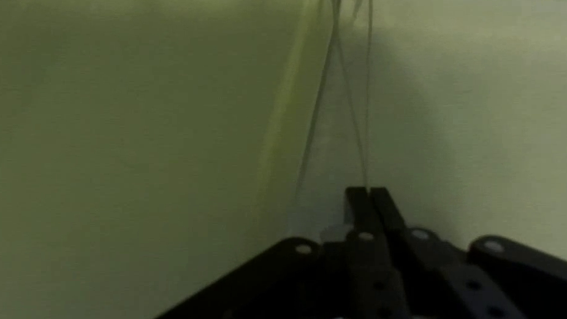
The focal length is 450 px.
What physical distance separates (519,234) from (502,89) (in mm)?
61

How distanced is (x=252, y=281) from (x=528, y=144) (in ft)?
0.424

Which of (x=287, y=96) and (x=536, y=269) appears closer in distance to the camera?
(x=536, y=269)

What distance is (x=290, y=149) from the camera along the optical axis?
18.3 cm

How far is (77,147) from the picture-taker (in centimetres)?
19.3

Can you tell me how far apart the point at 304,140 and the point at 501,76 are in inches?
3.41

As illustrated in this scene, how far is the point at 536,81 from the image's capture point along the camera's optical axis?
0.185 meters

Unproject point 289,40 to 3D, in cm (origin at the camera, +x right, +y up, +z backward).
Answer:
(0.3, 5.4, -20.4)

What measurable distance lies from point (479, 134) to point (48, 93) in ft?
0.618

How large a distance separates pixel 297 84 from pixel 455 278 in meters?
0.117

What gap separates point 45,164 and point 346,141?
0.416 feet

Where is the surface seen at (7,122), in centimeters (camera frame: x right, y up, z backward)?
(-12.3, 1.7, -20.3)

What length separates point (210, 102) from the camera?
0.641ft

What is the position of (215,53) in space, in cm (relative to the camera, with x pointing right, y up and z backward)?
(-3.1, 4.8, -20.5)

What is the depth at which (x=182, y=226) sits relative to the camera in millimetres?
175

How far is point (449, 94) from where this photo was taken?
18.6cm

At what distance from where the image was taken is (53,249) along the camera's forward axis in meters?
0.176

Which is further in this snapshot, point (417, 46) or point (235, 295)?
point (417, 46)

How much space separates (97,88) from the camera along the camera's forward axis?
0.205m

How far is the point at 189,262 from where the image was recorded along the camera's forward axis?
0.554 ft
